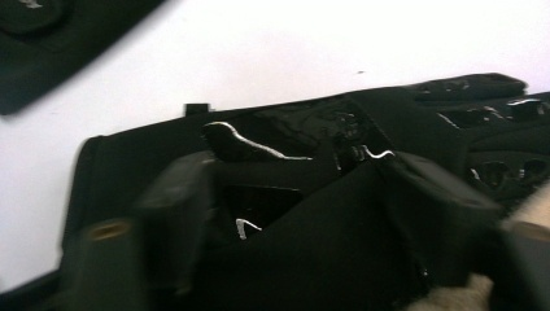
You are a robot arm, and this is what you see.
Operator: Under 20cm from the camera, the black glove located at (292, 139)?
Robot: yes
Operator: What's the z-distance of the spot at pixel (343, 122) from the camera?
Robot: 11.3cm
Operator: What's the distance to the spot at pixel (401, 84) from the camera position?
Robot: 13.7cm
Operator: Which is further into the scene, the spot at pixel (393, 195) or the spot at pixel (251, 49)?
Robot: the spot at pixel (251, 49)
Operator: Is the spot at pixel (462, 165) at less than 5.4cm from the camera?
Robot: no
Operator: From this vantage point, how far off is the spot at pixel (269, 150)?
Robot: 10.3cm
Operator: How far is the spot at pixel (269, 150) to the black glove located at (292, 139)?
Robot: 1.0cm
